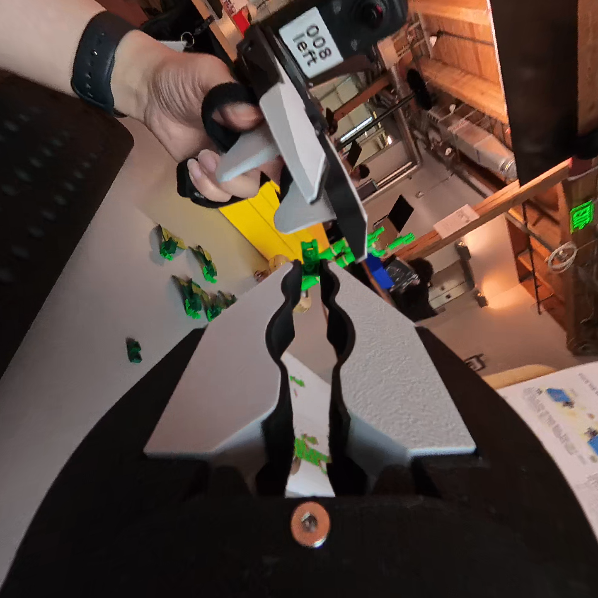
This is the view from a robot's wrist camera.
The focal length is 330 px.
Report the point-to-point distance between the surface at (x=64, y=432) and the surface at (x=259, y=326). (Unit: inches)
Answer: 6.6 inches
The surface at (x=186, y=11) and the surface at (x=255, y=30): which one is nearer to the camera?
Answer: the surface at (x=255, y=30)
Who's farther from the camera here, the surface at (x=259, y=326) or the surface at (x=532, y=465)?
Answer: the surface at (x=259, y=326)
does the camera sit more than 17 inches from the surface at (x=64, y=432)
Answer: no
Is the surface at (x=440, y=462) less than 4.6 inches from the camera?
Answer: yes
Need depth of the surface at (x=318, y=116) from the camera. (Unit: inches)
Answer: 8.8 inches
